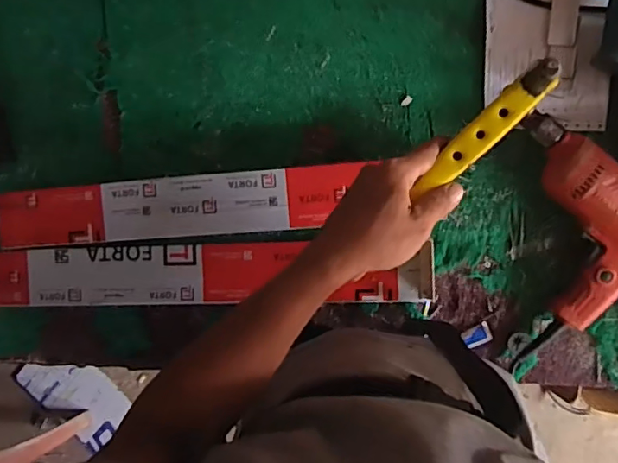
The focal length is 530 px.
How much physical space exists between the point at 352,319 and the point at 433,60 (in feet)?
1.117

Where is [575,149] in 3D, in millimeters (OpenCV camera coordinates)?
(293, -90, 591)

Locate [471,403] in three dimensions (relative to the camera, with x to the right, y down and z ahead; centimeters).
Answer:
(13.0, 13.8, 42.7)

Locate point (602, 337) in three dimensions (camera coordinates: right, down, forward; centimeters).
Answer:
(35.7, 12.9, 65.5)

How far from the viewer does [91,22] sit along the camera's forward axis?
27.26 inches

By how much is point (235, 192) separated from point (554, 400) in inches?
40.59

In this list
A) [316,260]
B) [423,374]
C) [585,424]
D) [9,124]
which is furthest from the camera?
[585,424]

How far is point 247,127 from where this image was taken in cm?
69.2

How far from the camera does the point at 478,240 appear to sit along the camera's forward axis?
664mm

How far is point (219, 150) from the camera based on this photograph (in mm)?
698

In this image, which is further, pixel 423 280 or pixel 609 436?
pixel 609 436

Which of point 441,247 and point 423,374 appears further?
point 441,247

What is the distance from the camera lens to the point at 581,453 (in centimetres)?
129.5

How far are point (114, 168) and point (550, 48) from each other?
572 mm

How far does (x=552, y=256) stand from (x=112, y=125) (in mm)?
590

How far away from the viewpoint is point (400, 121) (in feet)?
2.191

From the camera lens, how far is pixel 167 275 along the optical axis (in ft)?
2.214

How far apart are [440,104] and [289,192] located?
0.216 metres

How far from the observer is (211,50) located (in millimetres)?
683

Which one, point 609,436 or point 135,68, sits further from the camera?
point 609,436

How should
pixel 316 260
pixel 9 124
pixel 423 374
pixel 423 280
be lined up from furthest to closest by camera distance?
pixel 9 124 → pixel 423 280 → pixel 423 374 → pixel 316 260

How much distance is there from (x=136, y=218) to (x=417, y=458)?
1.599 ft

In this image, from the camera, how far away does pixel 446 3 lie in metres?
0.650
